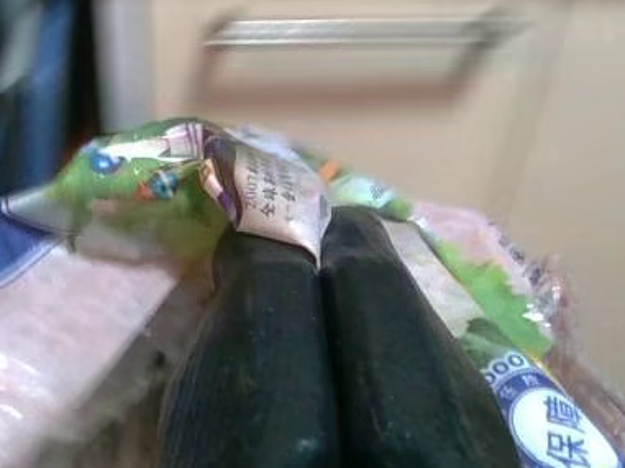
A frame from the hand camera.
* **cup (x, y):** no cup visible
